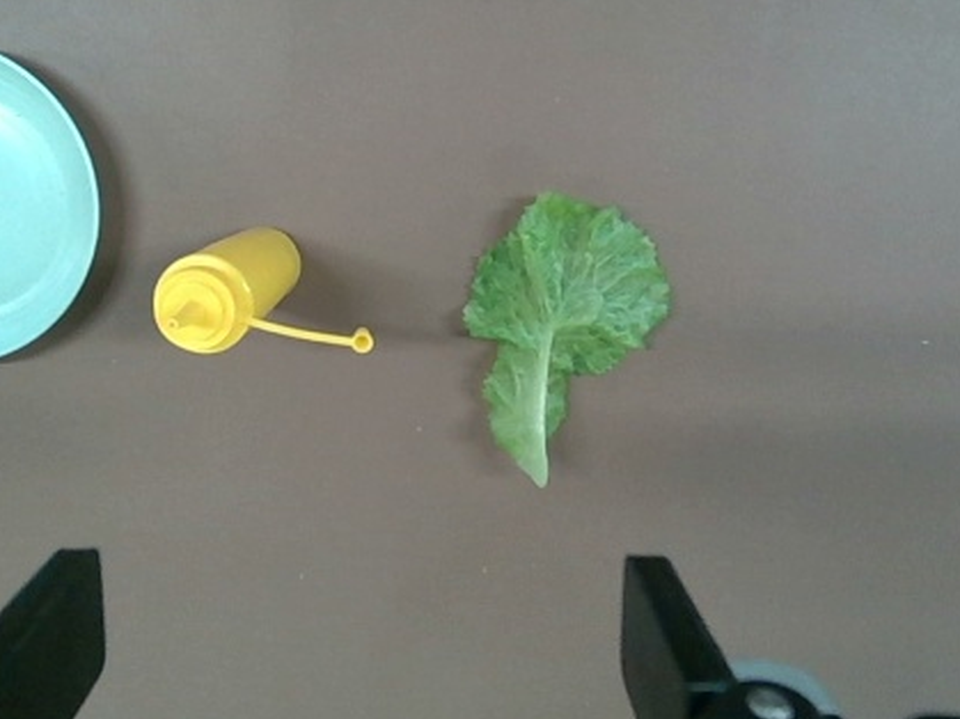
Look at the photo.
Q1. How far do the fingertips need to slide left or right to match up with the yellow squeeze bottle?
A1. left by 81 millimetres

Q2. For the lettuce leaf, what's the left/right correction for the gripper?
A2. right by 98 millimetres

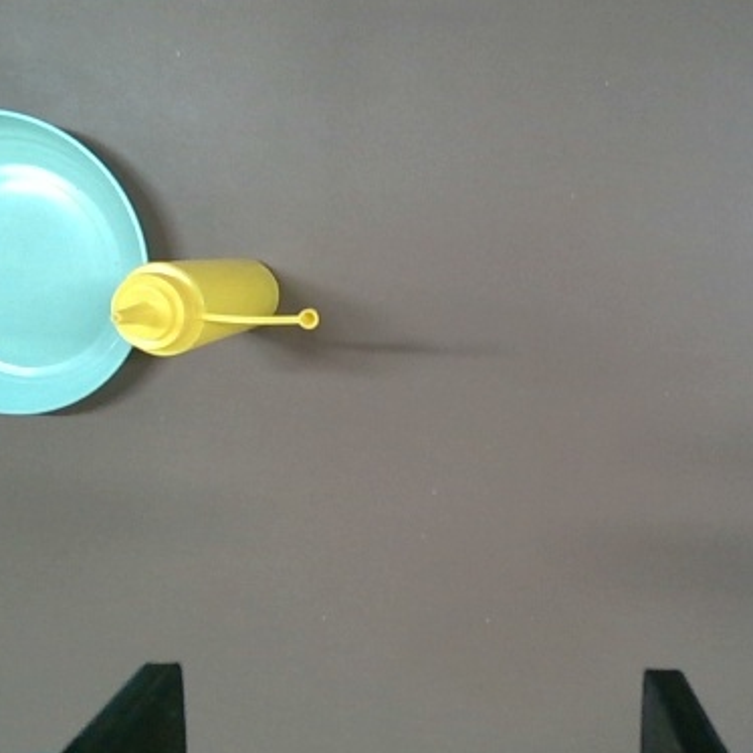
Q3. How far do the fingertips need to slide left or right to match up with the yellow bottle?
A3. left by 136 millimetres

